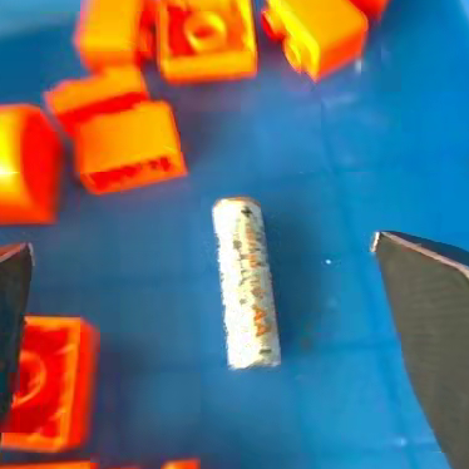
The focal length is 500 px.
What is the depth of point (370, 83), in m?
0.157
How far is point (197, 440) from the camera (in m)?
0.128
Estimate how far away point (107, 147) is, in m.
0.149
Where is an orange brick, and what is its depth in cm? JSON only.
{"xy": [206, 28], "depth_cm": 16.0}
